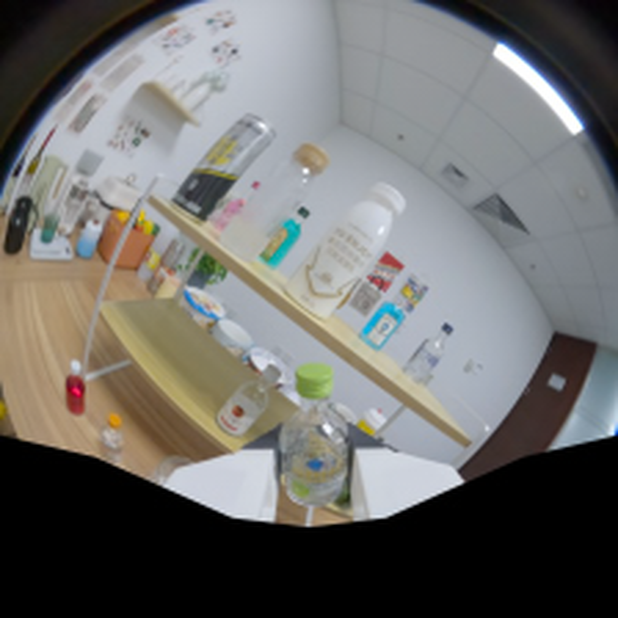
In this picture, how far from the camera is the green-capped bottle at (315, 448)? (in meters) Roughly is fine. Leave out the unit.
0.09
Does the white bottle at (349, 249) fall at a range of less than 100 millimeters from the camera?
No
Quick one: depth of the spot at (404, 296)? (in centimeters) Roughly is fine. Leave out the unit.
32
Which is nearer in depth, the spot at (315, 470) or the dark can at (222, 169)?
spot at (315, 470)
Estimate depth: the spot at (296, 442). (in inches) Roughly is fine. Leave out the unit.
4
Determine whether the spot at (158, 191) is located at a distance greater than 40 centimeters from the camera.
Yes
